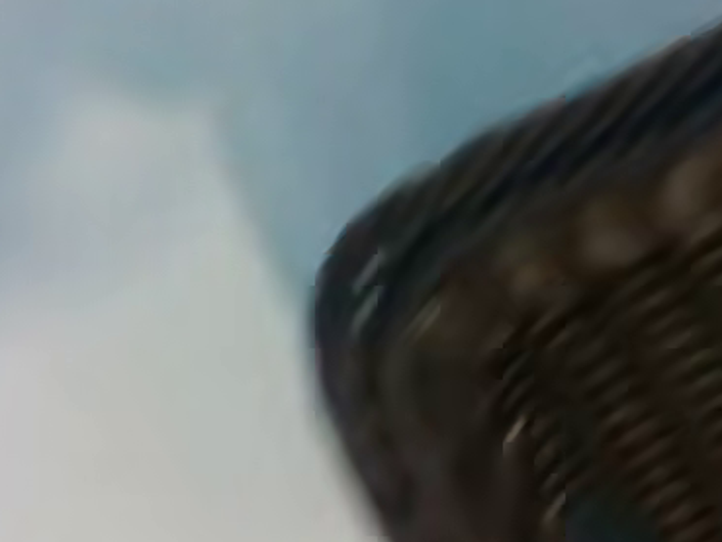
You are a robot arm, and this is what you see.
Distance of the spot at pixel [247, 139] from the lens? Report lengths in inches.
6
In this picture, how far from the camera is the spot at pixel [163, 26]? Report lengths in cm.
16
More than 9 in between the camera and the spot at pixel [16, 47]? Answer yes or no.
no
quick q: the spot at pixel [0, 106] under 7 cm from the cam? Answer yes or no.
no
